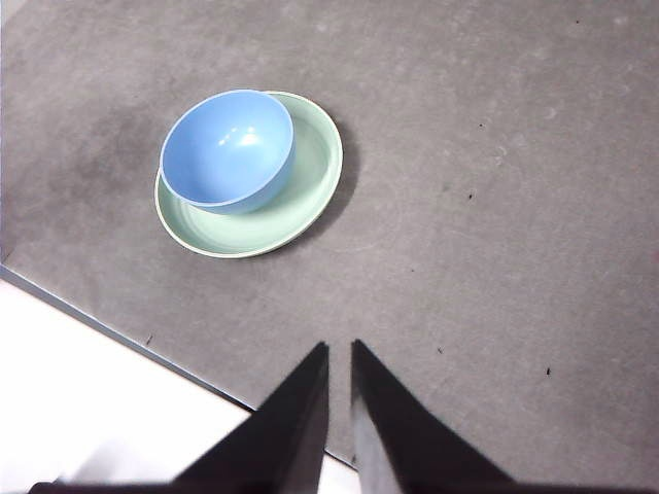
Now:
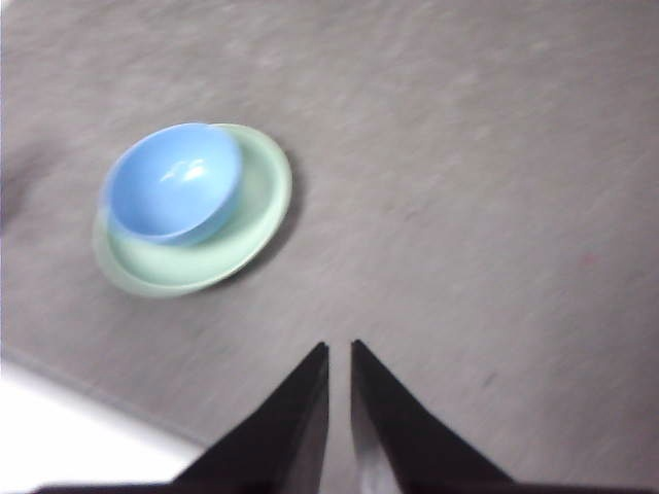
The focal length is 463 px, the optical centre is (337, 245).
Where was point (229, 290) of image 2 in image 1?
[278, 262]
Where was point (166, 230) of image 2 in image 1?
[216, 198]
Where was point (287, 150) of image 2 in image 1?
[342, 122]
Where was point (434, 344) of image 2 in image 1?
[485, 331]
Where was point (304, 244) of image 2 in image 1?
[355, 220]
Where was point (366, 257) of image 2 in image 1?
[418, 238]
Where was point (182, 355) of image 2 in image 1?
[231, 322]
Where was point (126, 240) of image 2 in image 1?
[178, 204]
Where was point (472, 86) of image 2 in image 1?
[542, 62]
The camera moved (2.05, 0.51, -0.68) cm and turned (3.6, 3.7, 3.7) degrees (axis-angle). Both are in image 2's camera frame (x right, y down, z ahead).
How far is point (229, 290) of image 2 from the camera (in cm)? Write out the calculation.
Same point in image 1: (278, 262)
Lens distortion: small
Without the rotation = (278, 262) rotated by (-3.6, -3.7, -3.7) degrees = (249, 296)
Parallax in x = 249 - 229 = 20 px
Pixels from centre = 249 - 337 = -88 px
Depth = (focal length · move right - pixels from centre · move ahead) / parallax = (463 · 2.05 - (-88) · (-0.68)) / 20 = (949.15 - 59.84) / 20 = 889.31 / 20 = 44.5 cm
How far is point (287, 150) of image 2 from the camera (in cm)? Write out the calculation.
Same point in image 1: (342, 122)
Lens distortion: small
Without the rotation = (342, 122) rotated by (-3.6, -3.7, -3.7) degrees = (305, 153)
Parallax in x = 305 - 287 = 18 px
Pixels from centre = 305 - 337 = -32 px
Depth = (focal length · move right - pixels from centre · move ahead) / parallax = (463 · 2.05 - (-32) · (-0.68)) / 18 = (949.15 - 21.76) / 18 = 927.39 / 18 = 51.5 cm
